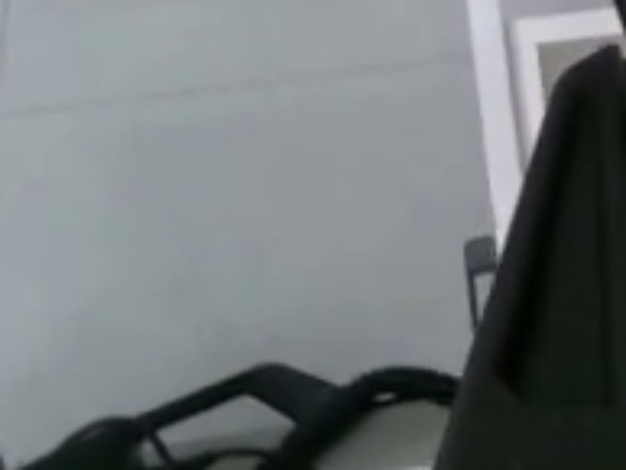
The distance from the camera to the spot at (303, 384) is 86.1 cm.
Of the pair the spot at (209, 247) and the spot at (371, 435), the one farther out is the spot at (209, 247).
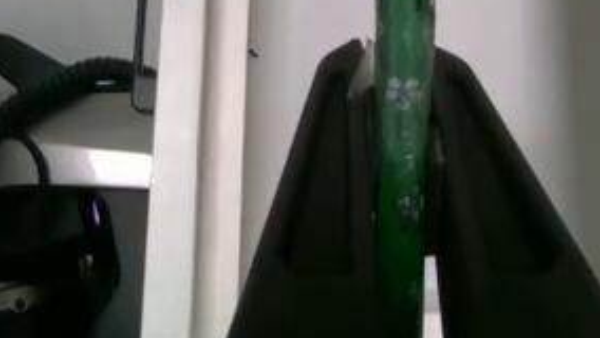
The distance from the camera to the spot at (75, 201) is 57.0 cm.
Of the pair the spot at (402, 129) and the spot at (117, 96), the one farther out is the spot at (117, 96).
